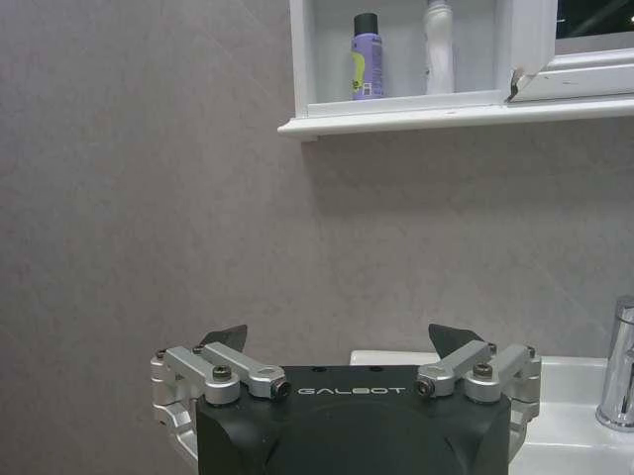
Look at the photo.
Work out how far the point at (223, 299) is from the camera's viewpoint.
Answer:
29.0 inches.
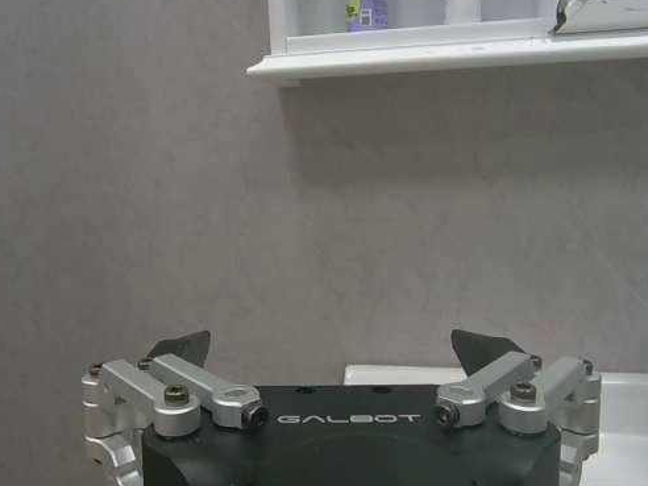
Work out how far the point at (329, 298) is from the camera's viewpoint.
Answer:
27.3 inches.
